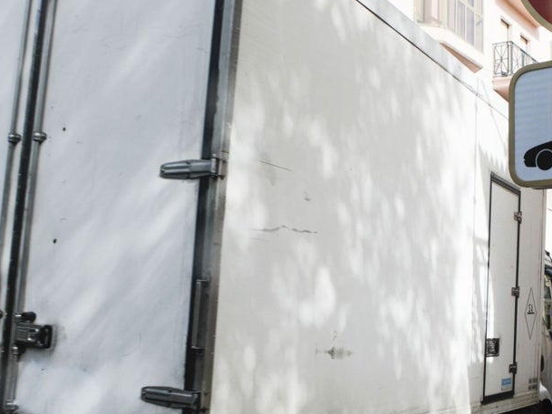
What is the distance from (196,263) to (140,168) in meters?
0.57

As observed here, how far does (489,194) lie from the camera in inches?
235

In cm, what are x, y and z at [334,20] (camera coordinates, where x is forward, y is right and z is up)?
(400, 31, 100)

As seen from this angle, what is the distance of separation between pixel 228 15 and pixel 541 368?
5.62 m

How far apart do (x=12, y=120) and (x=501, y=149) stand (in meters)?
4.14

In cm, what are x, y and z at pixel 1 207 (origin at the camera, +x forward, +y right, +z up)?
(381, -137, 0)

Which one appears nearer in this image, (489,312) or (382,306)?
(382,306)

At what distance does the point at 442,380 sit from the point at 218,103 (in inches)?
111

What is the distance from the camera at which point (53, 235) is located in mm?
3637

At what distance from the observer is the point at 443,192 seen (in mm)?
5131

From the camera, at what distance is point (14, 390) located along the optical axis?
142 inches

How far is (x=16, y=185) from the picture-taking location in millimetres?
3773

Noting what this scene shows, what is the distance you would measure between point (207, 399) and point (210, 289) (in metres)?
0.44

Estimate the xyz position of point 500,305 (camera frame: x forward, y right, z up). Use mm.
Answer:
(6111, 1875, -824)

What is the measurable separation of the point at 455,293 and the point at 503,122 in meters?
2.01

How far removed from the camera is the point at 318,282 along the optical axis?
3.76 m

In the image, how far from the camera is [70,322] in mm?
3485

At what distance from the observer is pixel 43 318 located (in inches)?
141

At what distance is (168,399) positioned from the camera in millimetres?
3068
